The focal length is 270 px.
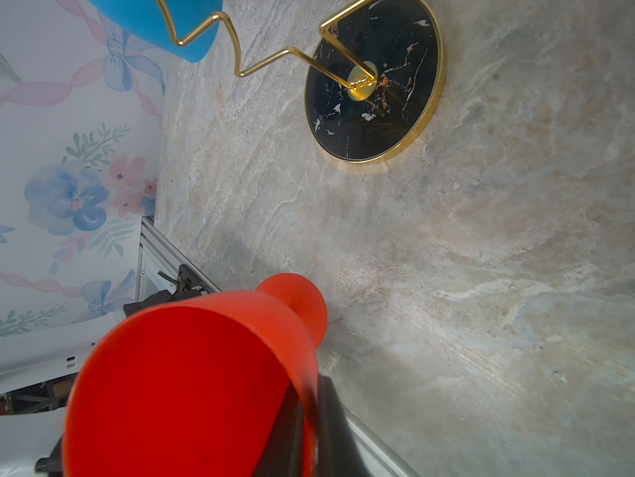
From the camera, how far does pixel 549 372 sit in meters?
0.233

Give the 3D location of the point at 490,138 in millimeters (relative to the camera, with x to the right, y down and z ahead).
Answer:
(153, -83, 240)

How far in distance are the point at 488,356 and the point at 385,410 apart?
13.7 cm

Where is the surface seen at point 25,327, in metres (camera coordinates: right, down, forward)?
(-0.645, 0.184, 0.569)

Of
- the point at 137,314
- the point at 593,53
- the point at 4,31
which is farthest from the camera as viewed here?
the point at 4,31

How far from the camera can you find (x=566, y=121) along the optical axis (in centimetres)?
21.2

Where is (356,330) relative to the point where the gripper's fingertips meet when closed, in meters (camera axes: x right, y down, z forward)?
(0.052, 0.058, 0.244)

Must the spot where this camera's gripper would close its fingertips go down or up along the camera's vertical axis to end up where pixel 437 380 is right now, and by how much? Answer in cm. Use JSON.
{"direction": "down", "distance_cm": 9.0}

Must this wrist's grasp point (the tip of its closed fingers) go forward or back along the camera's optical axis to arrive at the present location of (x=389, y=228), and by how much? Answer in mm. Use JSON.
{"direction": "forward", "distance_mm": 207}

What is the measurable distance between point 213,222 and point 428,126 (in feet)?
1.277

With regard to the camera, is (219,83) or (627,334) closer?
(627,334)

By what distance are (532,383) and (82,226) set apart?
80.7 centimetres

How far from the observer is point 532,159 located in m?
0.226

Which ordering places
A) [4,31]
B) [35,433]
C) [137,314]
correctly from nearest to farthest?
[137,314] → [35,433] → [4,31]

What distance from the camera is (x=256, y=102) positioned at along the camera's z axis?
40.3cm

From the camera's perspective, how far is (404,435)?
314 millimetres

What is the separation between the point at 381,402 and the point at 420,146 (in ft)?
0.919

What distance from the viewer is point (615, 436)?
0.213m

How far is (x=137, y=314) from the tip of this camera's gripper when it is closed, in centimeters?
6.8

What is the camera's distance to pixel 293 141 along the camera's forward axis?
36.8 cm

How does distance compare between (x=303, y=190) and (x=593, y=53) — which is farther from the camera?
(x=303, y=190)

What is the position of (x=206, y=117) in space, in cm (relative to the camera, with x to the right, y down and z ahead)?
(-20.3, -20.5, 47.9)

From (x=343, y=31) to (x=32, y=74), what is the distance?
530mm

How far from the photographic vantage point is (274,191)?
39.9cm

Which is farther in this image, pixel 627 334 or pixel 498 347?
pixel 498 347

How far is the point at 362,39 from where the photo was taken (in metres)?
0.277

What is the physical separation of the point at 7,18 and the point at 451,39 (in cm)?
63.4
